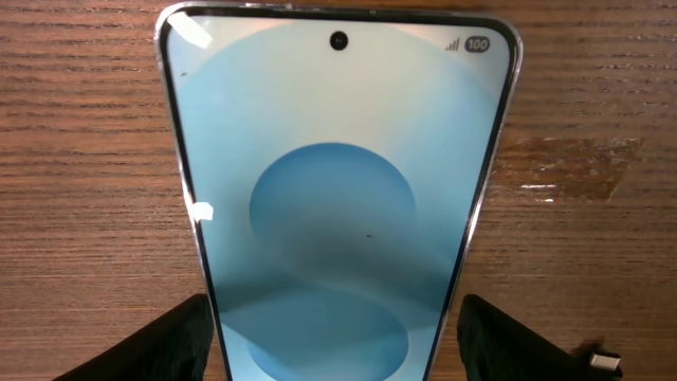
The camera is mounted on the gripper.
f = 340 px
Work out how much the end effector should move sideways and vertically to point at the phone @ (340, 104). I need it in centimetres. 0.1cm to the right / 5.7cm up
